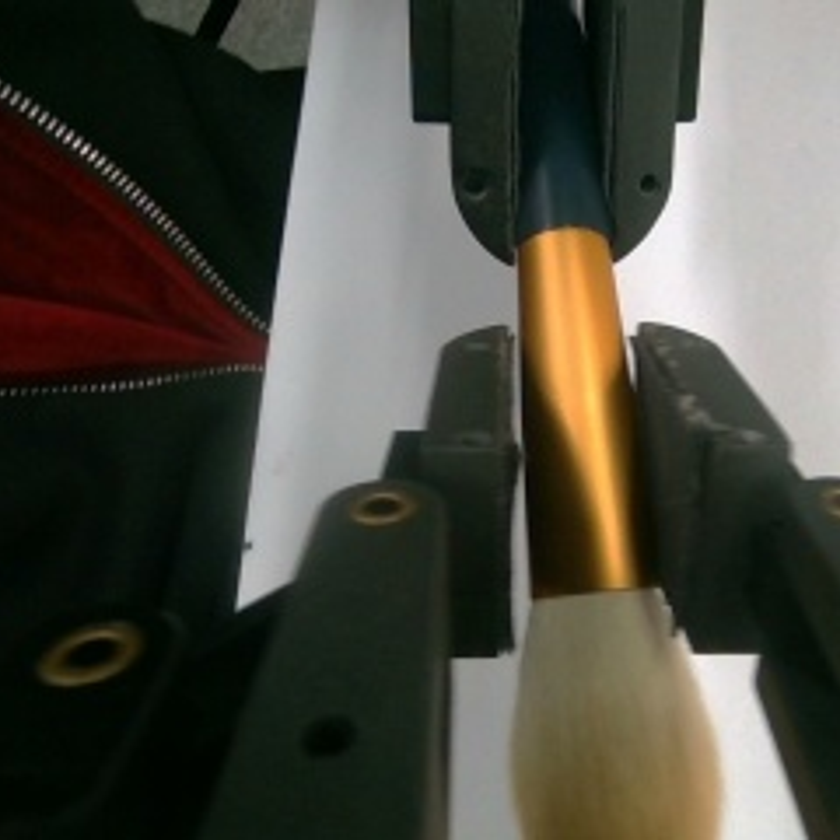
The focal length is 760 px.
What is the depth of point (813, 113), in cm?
19.6
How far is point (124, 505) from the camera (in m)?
0.191
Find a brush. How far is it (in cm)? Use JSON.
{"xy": [617, 778], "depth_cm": 7.1}
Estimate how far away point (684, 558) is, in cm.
7.6
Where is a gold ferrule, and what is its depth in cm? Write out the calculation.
Pixel: (575, 376)
Edges: (558, 233), (591, 588)
Span in the image = √((591 − 558)² + (588 − 233)²) = 357 px
Real span ≈ 4.2 cm
Depth = focal length × real span / span in the image = 760 × 4.2 / 357 = 8.9 cm
